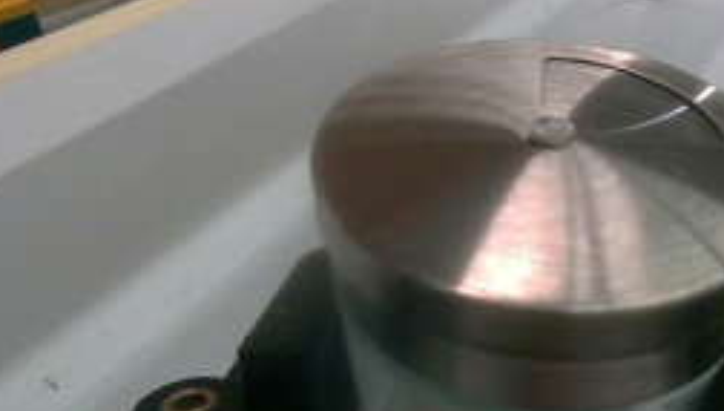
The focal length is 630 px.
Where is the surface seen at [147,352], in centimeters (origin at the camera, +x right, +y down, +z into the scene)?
(-6.7, 4.7, 20.7)

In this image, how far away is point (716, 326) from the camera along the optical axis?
55mm

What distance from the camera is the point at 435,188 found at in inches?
2.57

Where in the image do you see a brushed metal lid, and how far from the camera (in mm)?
(553, 194), 63 mm

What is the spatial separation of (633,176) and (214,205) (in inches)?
8.74

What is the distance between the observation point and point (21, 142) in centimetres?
32.5

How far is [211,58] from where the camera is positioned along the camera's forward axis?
0.38 meters

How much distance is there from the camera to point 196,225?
25.8 centimetres

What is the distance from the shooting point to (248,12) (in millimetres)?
437

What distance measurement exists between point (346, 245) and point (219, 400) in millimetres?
23

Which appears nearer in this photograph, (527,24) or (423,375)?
(423,375)

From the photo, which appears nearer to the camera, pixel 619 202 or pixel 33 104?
pixel 619 202

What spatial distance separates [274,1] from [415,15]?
10.3 cm

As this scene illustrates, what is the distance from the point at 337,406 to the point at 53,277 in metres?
0.19

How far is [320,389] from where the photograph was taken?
0.245 feet

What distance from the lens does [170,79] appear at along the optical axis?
367 millimetres

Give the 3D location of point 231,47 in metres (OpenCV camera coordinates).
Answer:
(-0.076, -0.094, 0.394)

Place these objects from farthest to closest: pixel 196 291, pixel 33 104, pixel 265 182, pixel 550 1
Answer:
pixel 550 1
pixel 33 104
pixel 265 182
pixel 196 291
